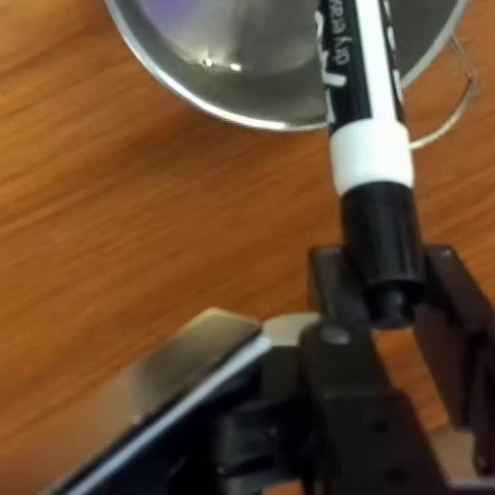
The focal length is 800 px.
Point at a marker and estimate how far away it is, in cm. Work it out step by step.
Position in the image: (372, 159)
Endpoints: (326, 96), (400, 87)
Span in pixels = √((400 − 326)² + (96 − 87)²) = 75 px
Physical span ≈ 1.5 cm
Distance = focal length × physical span / span in pixels = 800 × 1.5 / 75 = 16.0 cm
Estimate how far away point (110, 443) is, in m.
0.100
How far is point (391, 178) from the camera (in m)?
0.159
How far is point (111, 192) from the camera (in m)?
0.269
